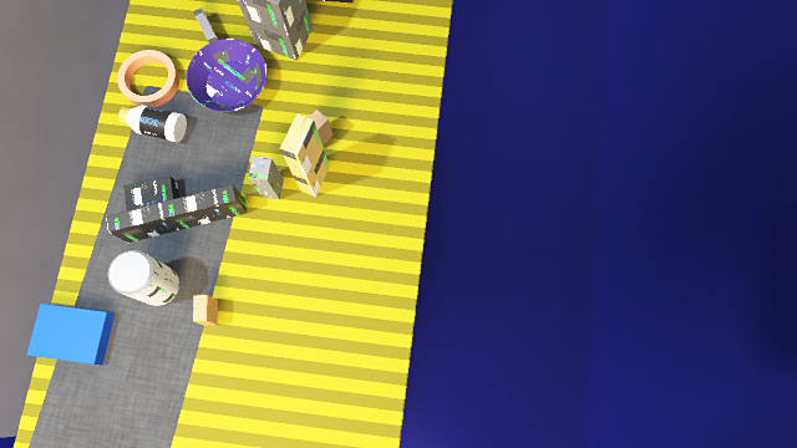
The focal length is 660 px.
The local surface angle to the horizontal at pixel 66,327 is 0°.
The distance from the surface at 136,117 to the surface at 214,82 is 14.7 cm.
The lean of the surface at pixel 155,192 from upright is 90°.
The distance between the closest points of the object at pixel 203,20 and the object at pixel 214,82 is 0.8 cm.
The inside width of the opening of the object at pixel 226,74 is 13.4 cm.
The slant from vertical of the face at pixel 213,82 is 88°.
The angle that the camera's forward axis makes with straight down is 15°.
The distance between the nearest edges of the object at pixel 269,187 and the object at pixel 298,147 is 3.3 cm.
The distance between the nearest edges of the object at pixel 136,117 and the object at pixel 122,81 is 0.8 cm.
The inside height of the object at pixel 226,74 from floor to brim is 3.3 cm.
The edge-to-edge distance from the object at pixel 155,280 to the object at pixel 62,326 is 4.9 cm.
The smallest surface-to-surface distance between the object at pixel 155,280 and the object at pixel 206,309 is 4.7 cm.
